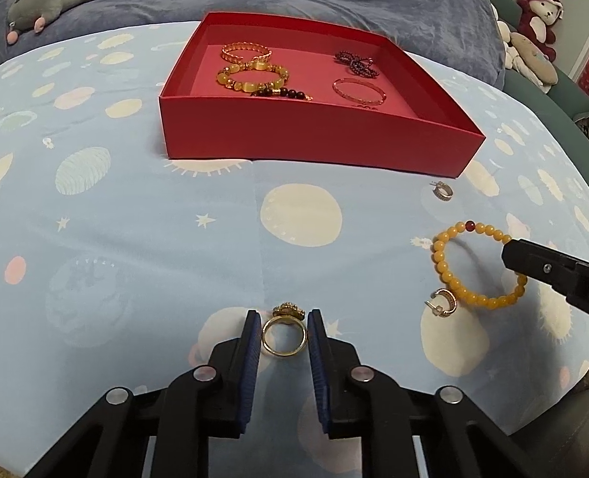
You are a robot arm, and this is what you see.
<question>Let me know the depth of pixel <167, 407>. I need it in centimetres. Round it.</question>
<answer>6 centimetres.</answer>
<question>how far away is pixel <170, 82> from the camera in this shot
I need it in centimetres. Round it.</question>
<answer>16 centimetres.</answer>
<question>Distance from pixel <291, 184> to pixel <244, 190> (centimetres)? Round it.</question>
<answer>3 centimetres.</answer>
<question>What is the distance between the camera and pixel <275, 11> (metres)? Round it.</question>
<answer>0.69 metres.</answer>
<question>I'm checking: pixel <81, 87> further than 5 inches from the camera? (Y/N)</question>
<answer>Y.</answer>
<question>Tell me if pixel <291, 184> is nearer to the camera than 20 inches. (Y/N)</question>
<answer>Y.</answer>
